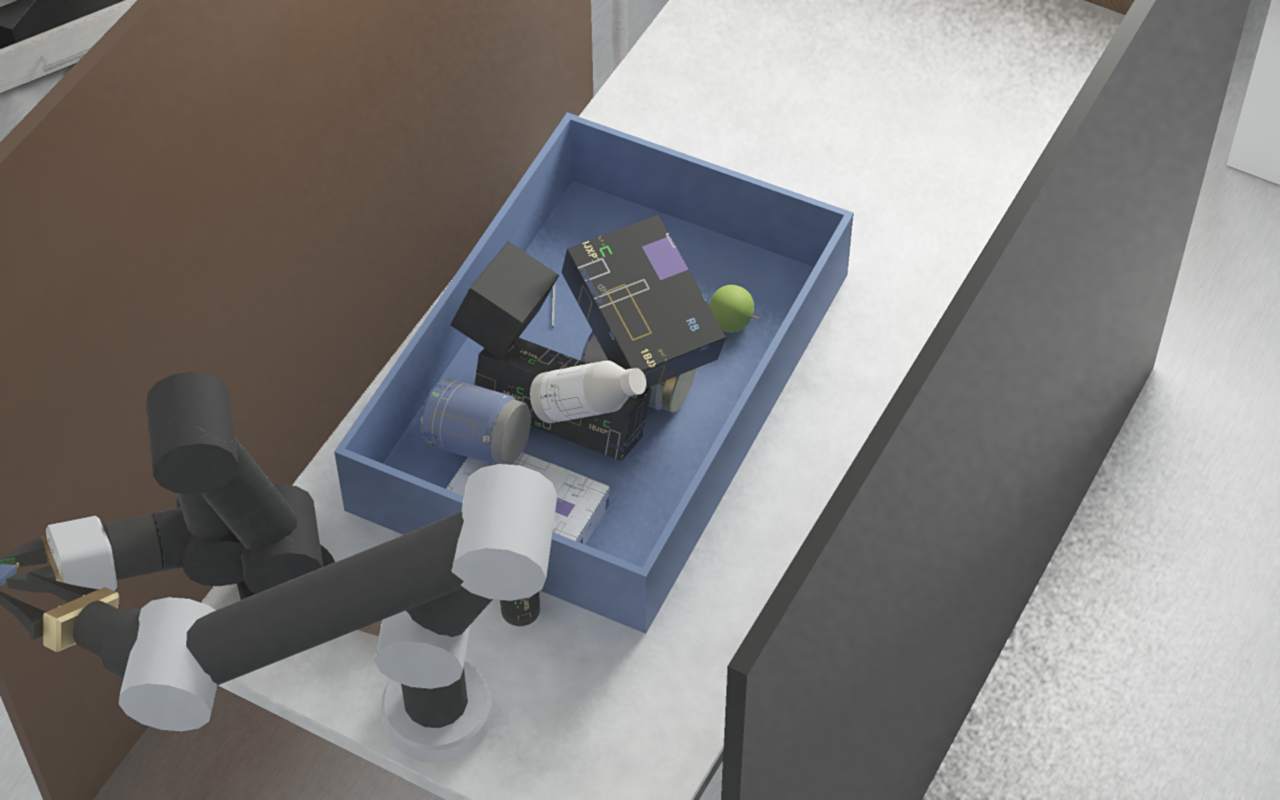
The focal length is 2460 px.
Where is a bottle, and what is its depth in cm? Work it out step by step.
Position in the image: (584, 391)
Endpoints: (583, 365), (592, 415)
Size in the image = √((592 − 583)² + (415 − 365)²) = 51 px
True size ≈ 5.9 cm
Depth = focal length × true size ÷ size in the image = 2460 × 5.9 ÷ 51 = 284.6 cm
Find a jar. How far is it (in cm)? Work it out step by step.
Position in the image: (475, 422)
Endpoints: (423, 407), (527, 437)
Size in the image = √((527 − 423)² + (437 − 407)²) = 108 px
True size ≈ 12.9 cm
Depth = focal length × true size ÷ size in the image = 2460 × 12.9 ÷ 108 = 293.8 cm
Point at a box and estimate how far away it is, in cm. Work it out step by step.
Position in the image: (643, 302)
Endpoints: (605, 234), (680, 374)
Size in the image = √((680 − 605)² + (374 − 234)²) = 159 px
True size ≈ 19.2 cm
Depth = focal length × true size ÷ size in the image = 2460 × 19.2 ÷ 159 = 297.1 cm
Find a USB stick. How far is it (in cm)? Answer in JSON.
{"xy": [7, 571], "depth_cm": 272.2}
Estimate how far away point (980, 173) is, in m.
3.266
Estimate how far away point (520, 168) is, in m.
4.032
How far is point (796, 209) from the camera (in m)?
3.095
